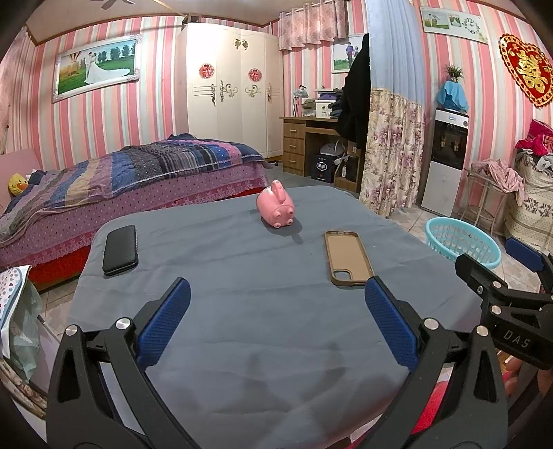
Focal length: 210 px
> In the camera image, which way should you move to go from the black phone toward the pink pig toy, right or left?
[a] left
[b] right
b
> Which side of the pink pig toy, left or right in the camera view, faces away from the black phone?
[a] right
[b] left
a
